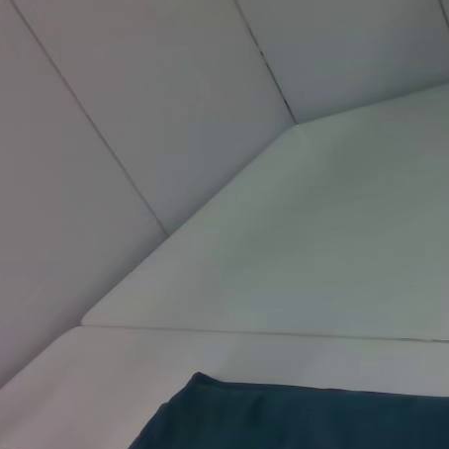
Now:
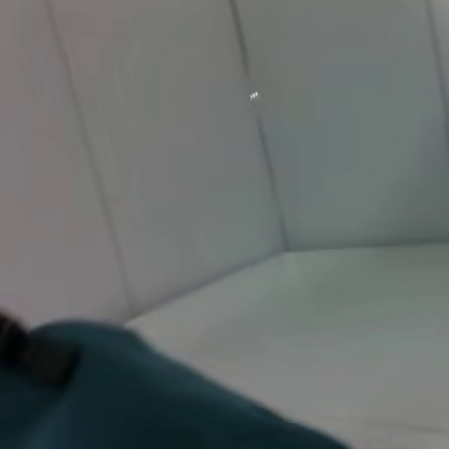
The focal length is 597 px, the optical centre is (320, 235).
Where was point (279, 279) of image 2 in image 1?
[292, 161]
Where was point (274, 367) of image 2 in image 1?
[293, 278]
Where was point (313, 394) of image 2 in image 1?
[326, 306]
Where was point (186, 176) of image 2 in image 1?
[172, 84]
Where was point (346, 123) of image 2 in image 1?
out of view
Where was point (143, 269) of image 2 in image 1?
[162, 189]
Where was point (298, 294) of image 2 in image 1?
[309, 179]
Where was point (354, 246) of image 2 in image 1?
[358, 106]
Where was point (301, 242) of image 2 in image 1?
[306, 112]
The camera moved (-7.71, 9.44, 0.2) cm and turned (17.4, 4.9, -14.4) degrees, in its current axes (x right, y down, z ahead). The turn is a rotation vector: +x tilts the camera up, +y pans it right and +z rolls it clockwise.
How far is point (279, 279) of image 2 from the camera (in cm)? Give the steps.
Same point in image 1: (292, 161)
Lens distortion: small
With the camera's turn undone = (292, 161) rotated by (-17.4, -4.9, 14.4) degrees = (237, 331)
Shift in y = 331 - 279 = 52 px
Pixels from centre = 331 - 235 = 96 px
Depth = (focal length × move down - pixels from centre × move ahead) / shift = (597 × 9.44 - 96 × 0.2) / 52 = (5635.68 - 19.2) / 52 = 5616.48 / 52 = 108.0 cm
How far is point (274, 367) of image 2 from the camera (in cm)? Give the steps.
Same point in image 1: (293, 278)
Lens distortion: small
With the camera's turn undone = (293, 278) rotated by (-17.4, -4.9, 14.4) degrees = (203, 454)
Shift in y = 454 - 367 = 87 px
Pixels from centre = 454 - 235 = 219 px
Depth = (focal length × move down - pixels from centre × move ahead) / shift = (597 × 9.44 - 219 × 0.2) / 87 = (5635.68 - 43.8) / 87 = 5591.88 / 87 = 64.3 cm
